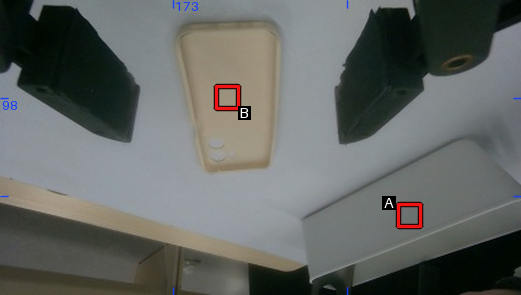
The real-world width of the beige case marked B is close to 8.2 cm.
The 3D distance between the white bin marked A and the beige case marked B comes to 25.9 cm.
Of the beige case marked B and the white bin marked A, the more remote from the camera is the white bin.
